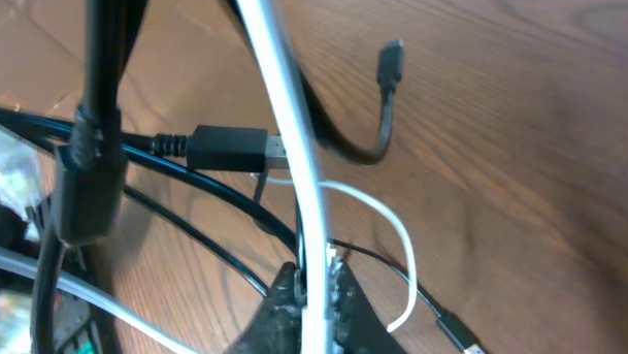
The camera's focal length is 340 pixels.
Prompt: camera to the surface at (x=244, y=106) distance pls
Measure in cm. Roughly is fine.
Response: approximately 51 cm

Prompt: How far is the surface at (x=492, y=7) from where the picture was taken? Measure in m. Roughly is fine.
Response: approximately 0.43 m

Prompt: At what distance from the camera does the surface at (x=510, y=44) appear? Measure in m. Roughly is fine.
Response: approximately 0.39 m

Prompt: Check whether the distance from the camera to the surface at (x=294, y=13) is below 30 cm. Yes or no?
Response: no

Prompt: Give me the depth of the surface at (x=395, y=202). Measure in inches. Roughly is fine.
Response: approximately 13 in

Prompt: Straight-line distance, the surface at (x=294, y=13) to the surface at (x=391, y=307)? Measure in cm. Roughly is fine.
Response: approximately 52 cm

